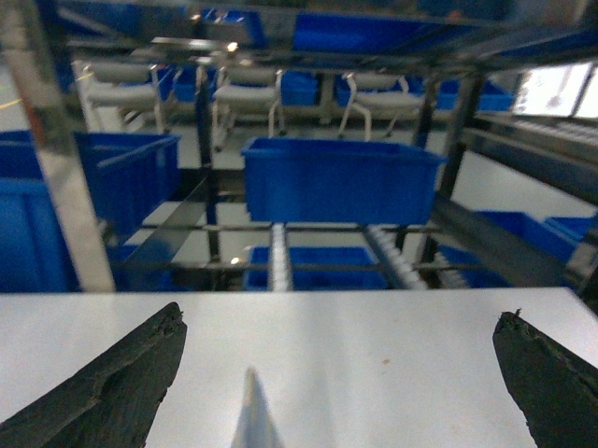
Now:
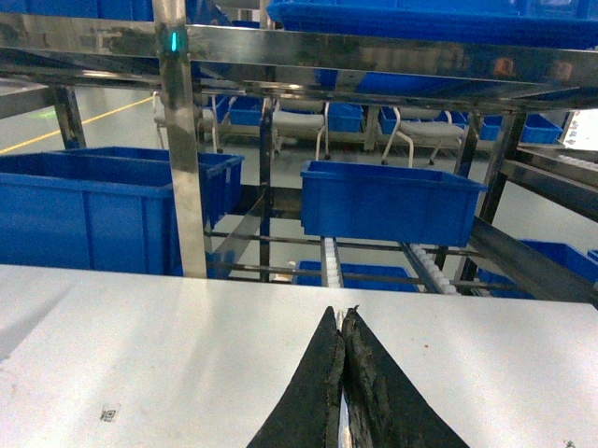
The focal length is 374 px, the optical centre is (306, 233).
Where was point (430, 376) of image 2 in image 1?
[391, 403]
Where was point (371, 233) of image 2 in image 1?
[325, 216]
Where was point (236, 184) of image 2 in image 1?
[173, 168]
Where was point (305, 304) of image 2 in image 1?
[236, 320]
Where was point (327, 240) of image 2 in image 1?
[276, 226]
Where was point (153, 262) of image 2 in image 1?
[52, 274]
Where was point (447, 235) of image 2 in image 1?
[406, 213]
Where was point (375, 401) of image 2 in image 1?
on the gripper
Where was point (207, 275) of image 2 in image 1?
[117, 288]
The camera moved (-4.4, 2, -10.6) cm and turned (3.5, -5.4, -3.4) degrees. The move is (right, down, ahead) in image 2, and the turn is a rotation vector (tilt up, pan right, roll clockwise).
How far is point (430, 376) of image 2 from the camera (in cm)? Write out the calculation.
In image 1: (391, 403)
Lens distortion: small
Without the rotation = (391, 403) rotated by (-3.5, 5.4, 3.4) degrees = (421, 442)
Parallax in y = 442 - 376 = 66 px
Pixels from centre = 442 - 233 = 209 px
Depth = (focal length * move down - pixels from centre * move ahead) / parallax = (374 * 2 - 209 * (-10.6)) / 66 = (748 - (-2215.4)) / 66 = 2963.4 / 66 = 44.9 cm
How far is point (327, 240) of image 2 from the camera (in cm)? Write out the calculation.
In image 1: (276, 226)
Lens distortion: small
Without the rotation = (276, 226) rotated by (-3.5, 5.4, 3.4) degrees = (311, 248)
Parallax in x = 311 - 327 = -16 px
Pixels from centre = 311 - 306 = 5 px
Depth = (focal length * move right - pixels from centre * move ahead) / parallax = (374 * (-4.4) - 5 * (-10.6)) / (-16) = (-1645.6 - (-53)) / (-16) = -1592.6 / (-16) = 99.5 cm
